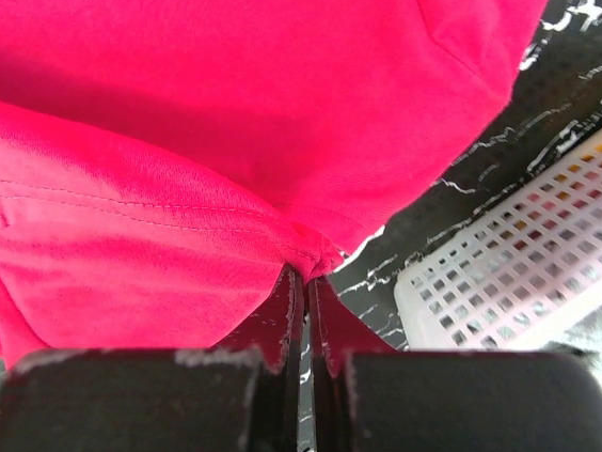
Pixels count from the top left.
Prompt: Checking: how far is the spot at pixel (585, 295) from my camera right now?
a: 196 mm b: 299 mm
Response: a

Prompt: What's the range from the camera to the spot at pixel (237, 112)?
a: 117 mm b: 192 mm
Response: b

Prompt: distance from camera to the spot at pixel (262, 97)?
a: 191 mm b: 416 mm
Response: a

